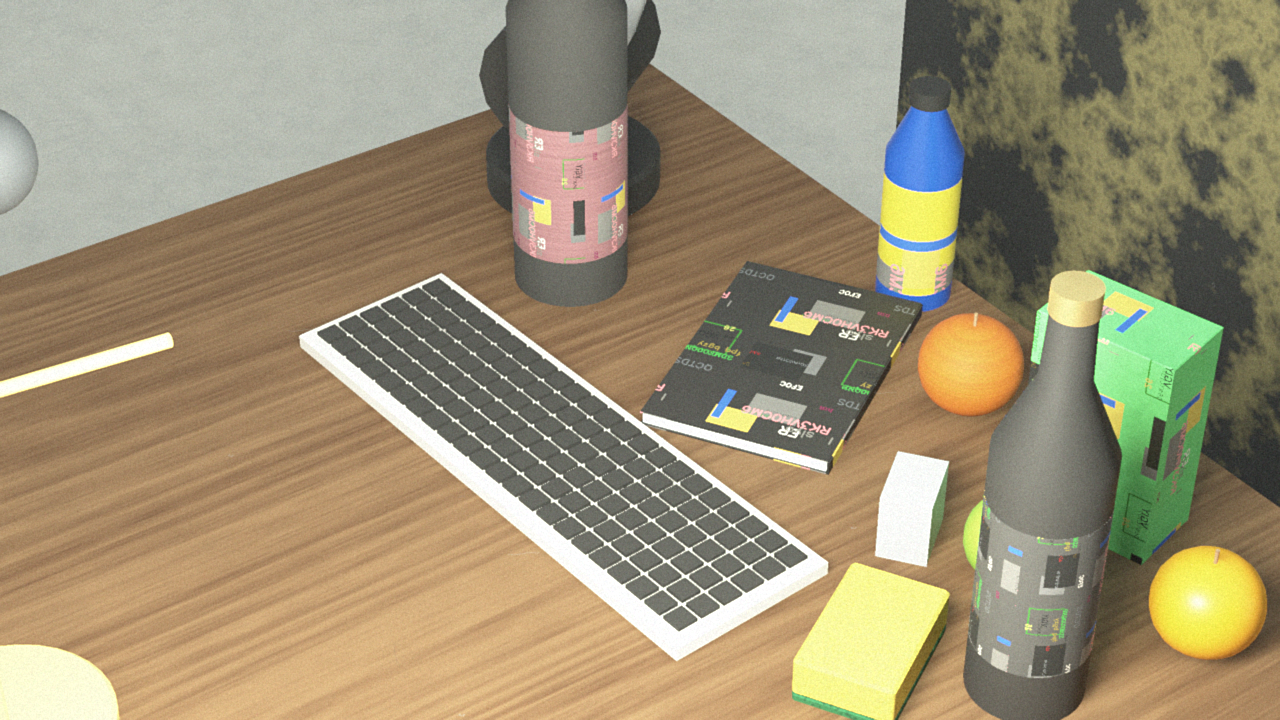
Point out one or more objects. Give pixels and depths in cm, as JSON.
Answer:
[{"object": "sponge", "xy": [870, 645], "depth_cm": 145.5}, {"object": "block", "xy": [911, 508], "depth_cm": 154.1}]

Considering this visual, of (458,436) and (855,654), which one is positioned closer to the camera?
(855,654)

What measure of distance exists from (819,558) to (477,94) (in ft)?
7.464

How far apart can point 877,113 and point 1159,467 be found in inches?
87.07

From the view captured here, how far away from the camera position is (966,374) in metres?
1.652

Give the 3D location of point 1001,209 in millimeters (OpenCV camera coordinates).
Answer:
(350, -146, 2289)

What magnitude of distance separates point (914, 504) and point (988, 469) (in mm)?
168

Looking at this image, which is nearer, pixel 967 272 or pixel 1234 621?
pixel 1234 621

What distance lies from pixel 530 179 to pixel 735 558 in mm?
362

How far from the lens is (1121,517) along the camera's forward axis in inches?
61.33

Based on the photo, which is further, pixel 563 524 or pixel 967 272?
pixel 967 272

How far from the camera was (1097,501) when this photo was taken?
1.350m

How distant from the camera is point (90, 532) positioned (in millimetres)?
1591

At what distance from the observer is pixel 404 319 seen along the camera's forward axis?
176.2 cm

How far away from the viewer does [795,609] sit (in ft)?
5.025

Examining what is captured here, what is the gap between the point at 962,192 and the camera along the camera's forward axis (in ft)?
7.648

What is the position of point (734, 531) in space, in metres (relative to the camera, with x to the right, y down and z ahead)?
(0.063, 0.114, 1.568)

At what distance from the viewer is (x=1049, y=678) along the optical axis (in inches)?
56.12
